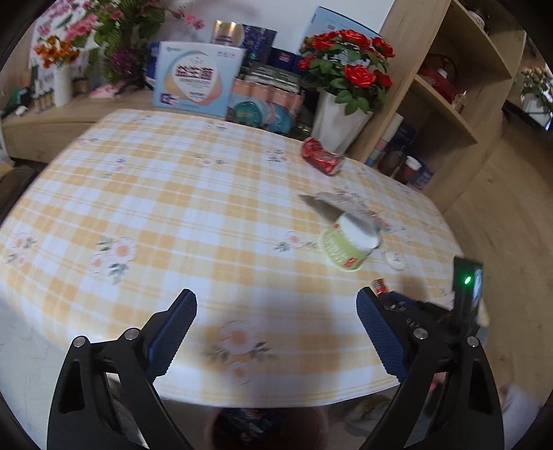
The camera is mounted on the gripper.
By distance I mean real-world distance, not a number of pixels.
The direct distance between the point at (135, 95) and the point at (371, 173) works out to ninety-three centimetres.
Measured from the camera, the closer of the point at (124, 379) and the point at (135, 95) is the point at (124, 379).
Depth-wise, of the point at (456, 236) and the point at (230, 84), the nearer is the point at (230, 84).
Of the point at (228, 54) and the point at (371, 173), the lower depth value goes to the point at (228, 54).
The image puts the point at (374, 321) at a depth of nine centimetres.
